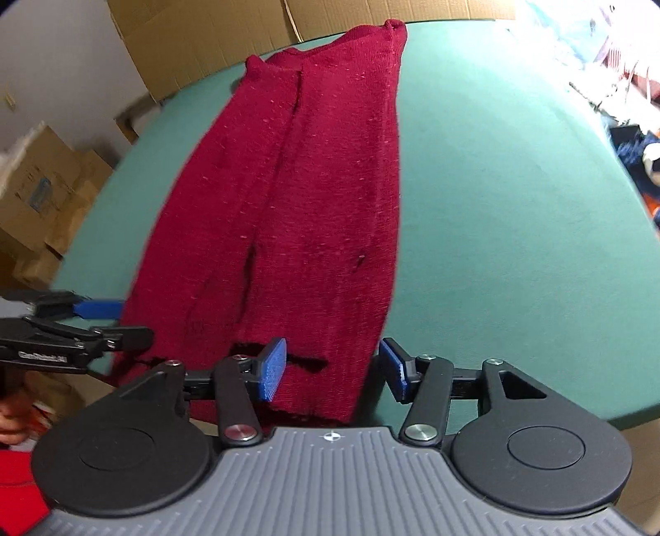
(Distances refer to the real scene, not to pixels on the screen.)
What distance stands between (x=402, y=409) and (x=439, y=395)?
0.079 meters

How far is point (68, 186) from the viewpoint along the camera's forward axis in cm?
68.0

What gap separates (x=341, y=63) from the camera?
0.315 metres

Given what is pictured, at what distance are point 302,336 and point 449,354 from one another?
0.080 m

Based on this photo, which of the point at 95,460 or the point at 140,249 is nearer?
the point at 95,460

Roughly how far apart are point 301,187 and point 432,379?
174 mm

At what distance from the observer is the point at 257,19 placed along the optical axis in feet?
1.573

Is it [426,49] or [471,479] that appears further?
[426,49]

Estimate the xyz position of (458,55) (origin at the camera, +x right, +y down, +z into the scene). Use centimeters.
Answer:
(18.6, -32.4, 32.8)

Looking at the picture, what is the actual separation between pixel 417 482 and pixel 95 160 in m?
1.199

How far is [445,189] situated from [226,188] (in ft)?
0.592

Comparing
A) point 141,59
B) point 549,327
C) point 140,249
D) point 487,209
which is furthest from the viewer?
point 141,59

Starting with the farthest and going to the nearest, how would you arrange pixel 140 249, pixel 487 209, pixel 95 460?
pixel 140 249
pixel 487 209
pixel 95 460

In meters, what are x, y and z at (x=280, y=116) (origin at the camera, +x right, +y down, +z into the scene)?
(-0.048, -0.169, 0.285)

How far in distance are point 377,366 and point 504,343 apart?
0.073 metres

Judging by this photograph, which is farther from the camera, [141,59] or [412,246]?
[141,59]

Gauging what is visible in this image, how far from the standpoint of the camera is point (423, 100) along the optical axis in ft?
0.909

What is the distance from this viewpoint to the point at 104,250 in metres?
0.321

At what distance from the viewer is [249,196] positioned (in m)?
0.242

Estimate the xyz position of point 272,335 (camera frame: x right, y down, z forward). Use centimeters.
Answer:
(-2.8, 2.7, 15.9)

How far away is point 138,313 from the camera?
0.217 m

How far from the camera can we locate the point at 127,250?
299mm

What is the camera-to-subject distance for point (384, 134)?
0.231 m
